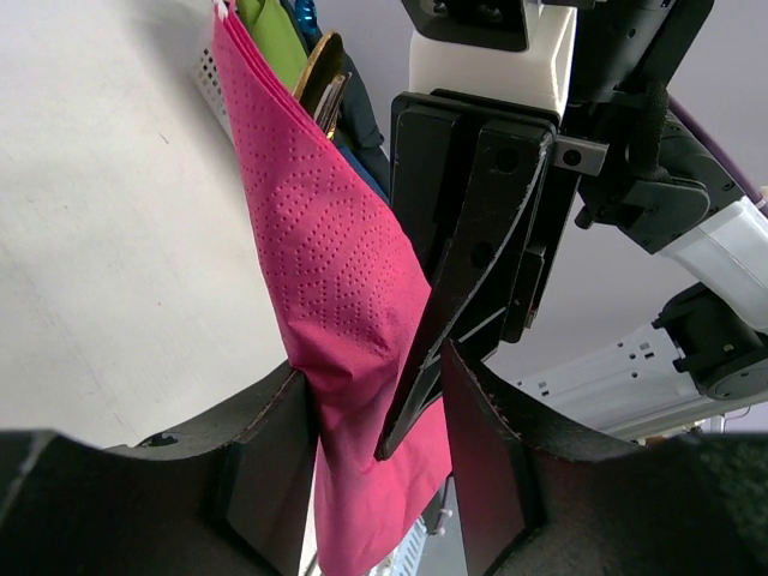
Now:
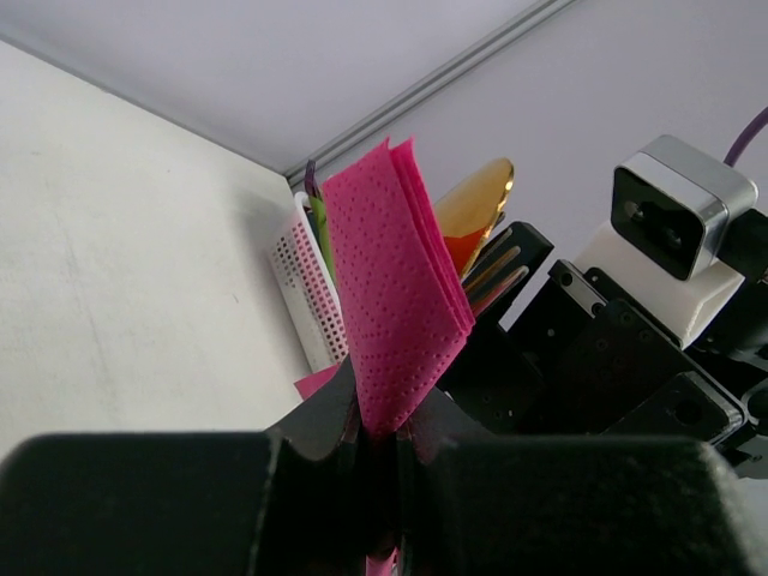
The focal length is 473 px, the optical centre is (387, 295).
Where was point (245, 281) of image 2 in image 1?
[170, 114]
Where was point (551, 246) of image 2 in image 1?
moved
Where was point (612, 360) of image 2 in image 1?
moved
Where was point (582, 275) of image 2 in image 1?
moved
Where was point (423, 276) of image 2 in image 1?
moved
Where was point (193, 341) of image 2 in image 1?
[121, 199]
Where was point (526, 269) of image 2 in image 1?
moved
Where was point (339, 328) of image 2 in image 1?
hidden
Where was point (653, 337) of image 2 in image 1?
moved
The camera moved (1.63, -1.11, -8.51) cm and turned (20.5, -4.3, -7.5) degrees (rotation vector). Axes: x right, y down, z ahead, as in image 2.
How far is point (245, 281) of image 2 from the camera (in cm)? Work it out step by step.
Same point in image 1: (170, 114)
Lens distortion: small
With the camera's turn undone = (170, 114) rotated by (-20.5, 4.3, 7.5) degrees = (238, 272)
Shift in y = 272 - 281 = -9 px, too small to triangulate
Estimated depth ≈ 66.2 cm
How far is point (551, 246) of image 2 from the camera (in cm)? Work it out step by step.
Same point in image 1: it moved, so can't triangulate
Estimated depth ≈ 21.0 cm
